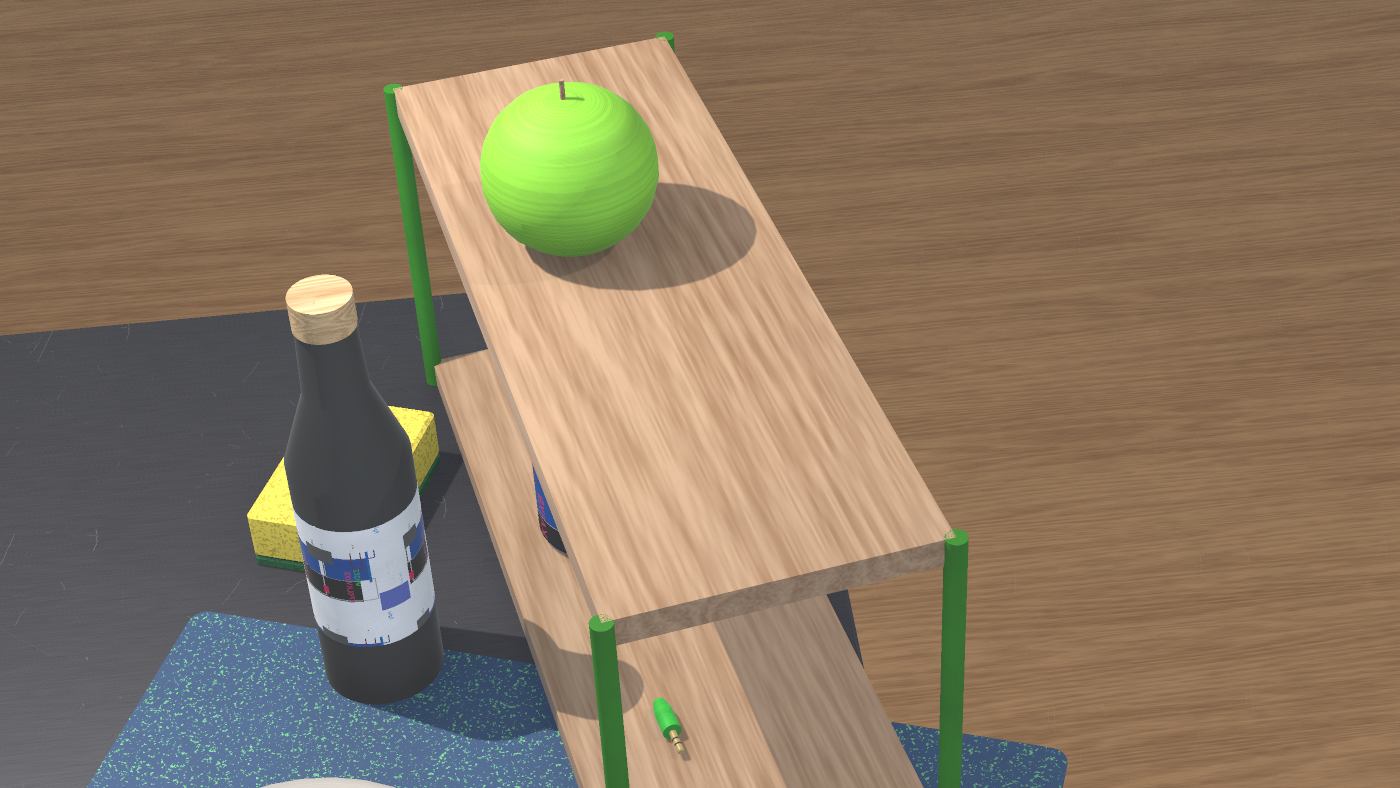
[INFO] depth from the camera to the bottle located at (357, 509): 1.12m.
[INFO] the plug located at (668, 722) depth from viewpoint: 1.15m.
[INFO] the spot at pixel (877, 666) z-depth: 2.49m.
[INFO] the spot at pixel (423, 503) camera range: 1.32m.
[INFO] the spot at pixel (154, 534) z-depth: 1.31m.
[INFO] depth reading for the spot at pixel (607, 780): 1.01m.
